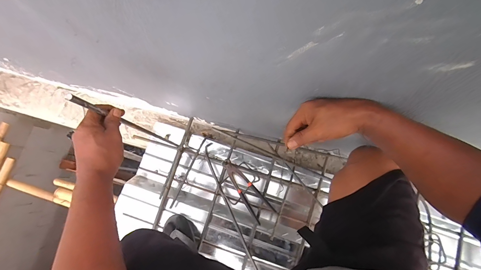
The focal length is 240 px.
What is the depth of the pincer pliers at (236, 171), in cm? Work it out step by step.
Opposite edges: (227, 159), (275, 213)
True size parallel to the image plane: about 22.1 cm
Size in pixels = sqrt((275 - 227)^2 + (213 - 159)^2) = 72 px
Depth = focal length * true size / size in pixels = 240 * 22.1 / 72 = 73.7 cm
